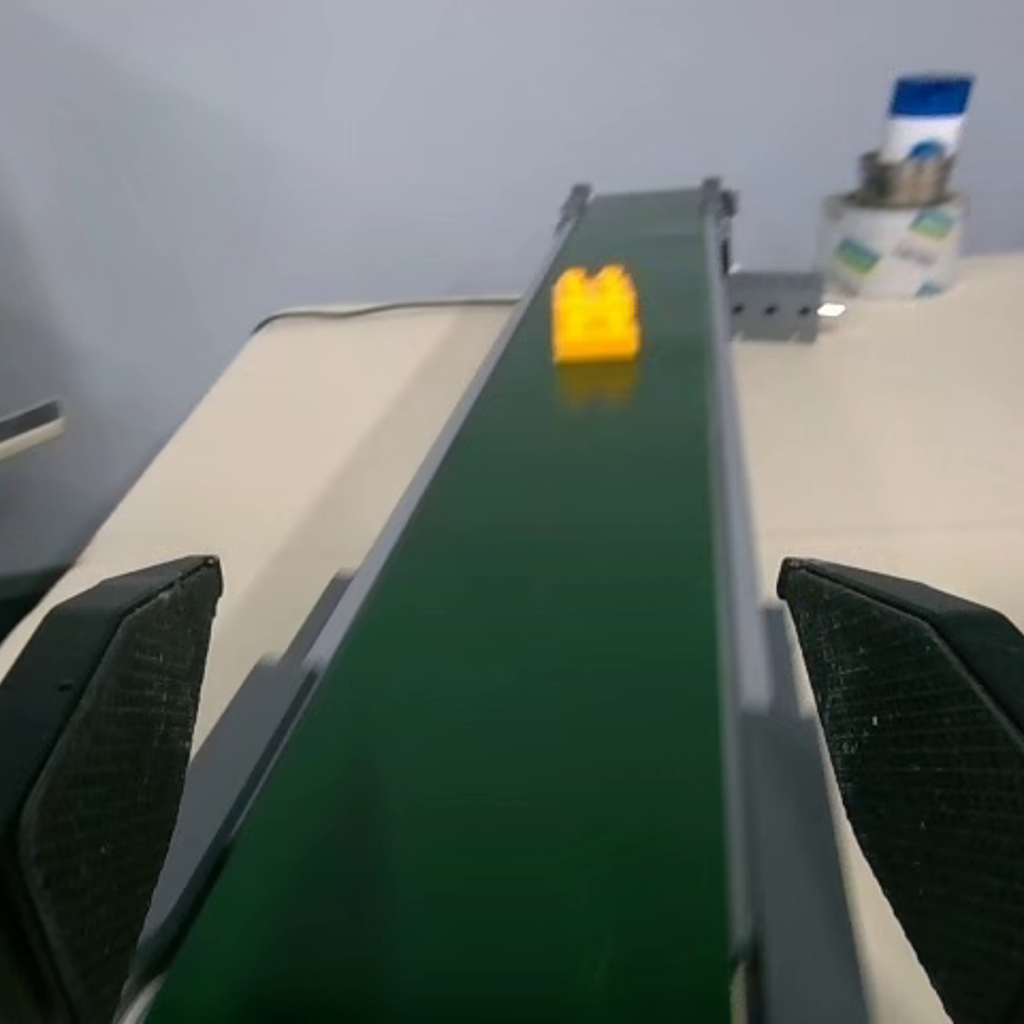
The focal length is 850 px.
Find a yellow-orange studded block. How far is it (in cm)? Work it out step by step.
Pixel: (598, 329)
Endpoints: (553, 313), (636, 313)
Span in pixels = 636 - 553 = 83 px
True span ≈ 3.3 cm
Distance from the camera = focal length × true span / span in pixels = 850 × 3.3 / 83 = 33.8 cm
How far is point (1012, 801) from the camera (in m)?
0.06
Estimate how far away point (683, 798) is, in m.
0.14
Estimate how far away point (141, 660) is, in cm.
7.9
